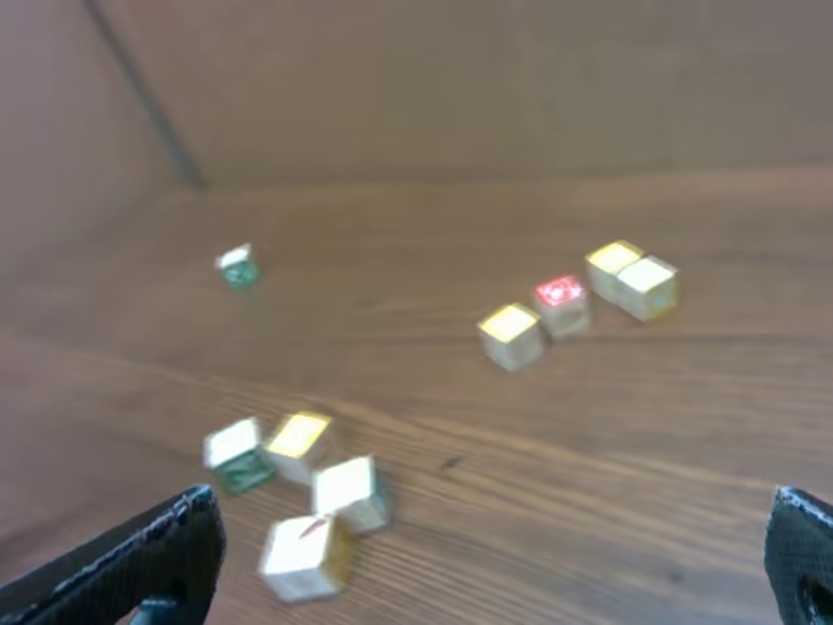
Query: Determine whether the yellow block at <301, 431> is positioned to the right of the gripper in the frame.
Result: no
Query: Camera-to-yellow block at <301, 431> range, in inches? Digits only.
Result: 14.0
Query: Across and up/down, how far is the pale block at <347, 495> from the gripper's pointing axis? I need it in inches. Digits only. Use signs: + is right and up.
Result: (-3.1, -5.8)
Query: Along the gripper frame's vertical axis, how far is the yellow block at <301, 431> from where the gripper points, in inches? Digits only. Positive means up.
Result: -5.7
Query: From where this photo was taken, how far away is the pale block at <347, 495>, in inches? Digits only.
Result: 12.0
